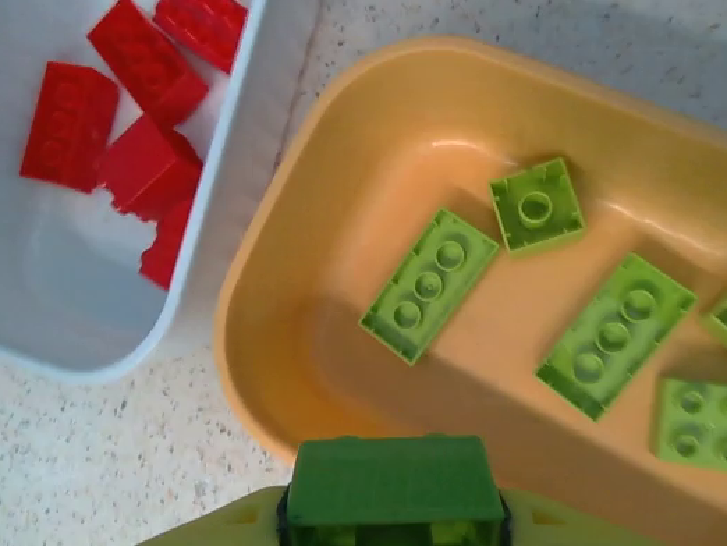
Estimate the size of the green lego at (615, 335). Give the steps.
Physical size ~ 6.3 cm
Edge pixels: (565, 399), (664, 274)
Apparent size = sqrt((664 - 565)**2 + (399 - 274)**2) = 159 px
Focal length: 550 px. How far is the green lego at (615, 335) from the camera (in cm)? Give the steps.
Depth = focal length * physical size / apparent size = 550 * 6.3 / 159 = 21.8 cm
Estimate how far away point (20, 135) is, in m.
0.302
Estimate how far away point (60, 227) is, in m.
0.308
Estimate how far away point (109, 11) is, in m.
0.279
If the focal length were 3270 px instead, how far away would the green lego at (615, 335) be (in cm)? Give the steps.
Depth = focal length * physical size / apparent size = 3270 * 6.3 / 159 = 129.6 cm
